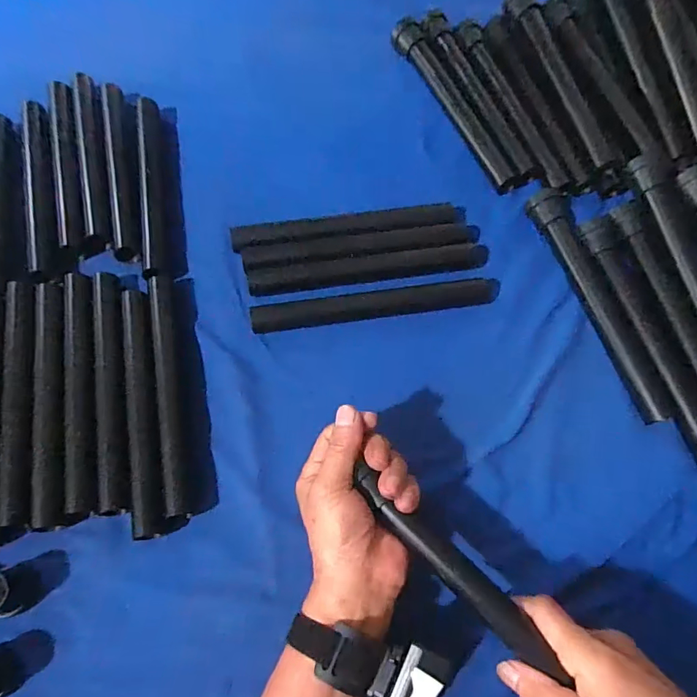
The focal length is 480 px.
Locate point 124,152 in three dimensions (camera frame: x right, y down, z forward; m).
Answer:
(-0.239, -0.205, 0.538)

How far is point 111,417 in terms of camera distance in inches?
15.58

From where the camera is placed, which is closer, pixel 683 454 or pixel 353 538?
pixel 353 538

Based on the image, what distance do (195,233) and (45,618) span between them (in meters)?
0.365

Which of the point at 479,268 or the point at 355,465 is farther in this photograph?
the point at 479,268

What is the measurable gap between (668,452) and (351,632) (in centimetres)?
31.3

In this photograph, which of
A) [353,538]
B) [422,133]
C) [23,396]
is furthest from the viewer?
[422,133]

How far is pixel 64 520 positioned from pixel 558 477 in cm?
40.5

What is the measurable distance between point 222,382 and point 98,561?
175 millimetres

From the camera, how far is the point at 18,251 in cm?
47.3

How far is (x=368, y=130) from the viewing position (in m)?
0.588

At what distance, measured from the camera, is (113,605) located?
0.344m

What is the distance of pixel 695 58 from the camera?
0.532m

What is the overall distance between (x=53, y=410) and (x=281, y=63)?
19.32 inches

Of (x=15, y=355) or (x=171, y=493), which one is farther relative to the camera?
(x=15, y=355)

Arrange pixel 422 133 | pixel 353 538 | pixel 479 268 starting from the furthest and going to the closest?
pixel 422 133
pixel 479 268
pixel 353 538

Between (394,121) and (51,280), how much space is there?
1.333 feet

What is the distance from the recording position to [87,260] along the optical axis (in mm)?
477

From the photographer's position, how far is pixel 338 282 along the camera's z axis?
49.5 cm

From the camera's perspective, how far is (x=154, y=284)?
1.521ft

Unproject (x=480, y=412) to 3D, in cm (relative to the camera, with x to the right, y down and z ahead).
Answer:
(11.9, 5.9, 42.6)

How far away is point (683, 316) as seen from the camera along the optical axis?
452 millimetres

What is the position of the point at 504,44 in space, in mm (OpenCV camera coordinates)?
(182, -349, 604)
